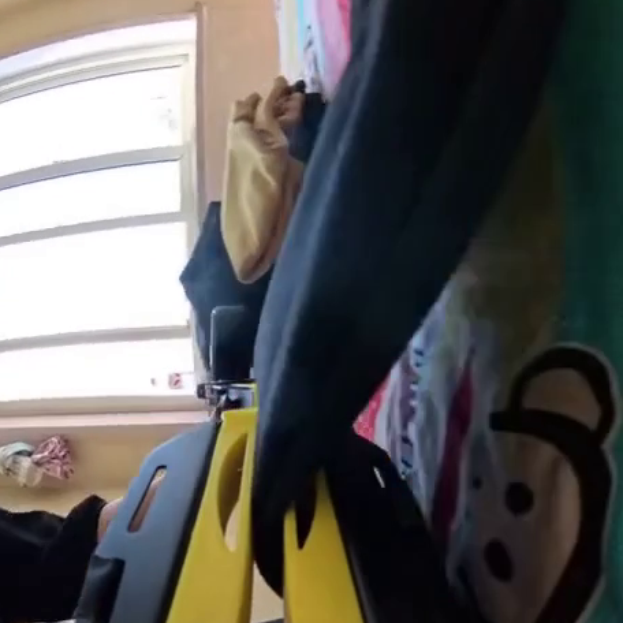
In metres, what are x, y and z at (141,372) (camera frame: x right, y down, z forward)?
(-0.824, 0.266, 1.729)

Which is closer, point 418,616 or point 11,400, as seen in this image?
point 418,616

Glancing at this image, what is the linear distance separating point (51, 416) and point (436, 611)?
210.7 cm

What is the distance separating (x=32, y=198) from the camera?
1565 millimetres

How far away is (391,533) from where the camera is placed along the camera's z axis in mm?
72

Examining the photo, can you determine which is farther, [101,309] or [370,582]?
[101,309]

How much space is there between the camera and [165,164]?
64.76 inches

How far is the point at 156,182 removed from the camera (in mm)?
1647

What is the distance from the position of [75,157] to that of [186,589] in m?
2.02

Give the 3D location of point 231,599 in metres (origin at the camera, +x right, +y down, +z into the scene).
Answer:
(-0.013, 0.051, 0.054)

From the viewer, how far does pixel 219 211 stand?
0.71m

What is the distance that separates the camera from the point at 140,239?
5.481 feet

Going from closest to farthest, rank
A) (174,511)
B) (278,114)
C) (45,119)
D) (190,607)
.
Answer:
(190,607)
(174,511)
(278,114)
(45,119)

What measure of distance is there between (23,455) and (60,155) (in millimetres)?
1436

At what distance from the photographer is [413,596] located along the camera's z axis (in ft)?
0.19

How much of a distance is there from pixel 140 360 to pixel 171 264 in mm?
484

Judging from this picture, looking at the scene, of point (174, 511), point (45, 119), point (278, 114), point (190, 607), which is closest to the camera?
point (190, 607)

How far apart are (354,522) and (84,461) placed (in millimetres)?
1905

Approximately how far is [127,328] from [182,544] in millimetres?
1837

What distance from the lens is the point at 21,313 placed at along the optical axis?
1623 mm

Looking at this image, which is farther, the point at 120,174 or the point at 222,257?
the point at 120,174

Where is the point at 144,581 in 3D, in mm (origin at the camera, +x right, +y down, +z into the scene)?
(-31, 49, 54)

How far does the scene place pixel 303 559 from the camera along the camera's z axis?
0.06m
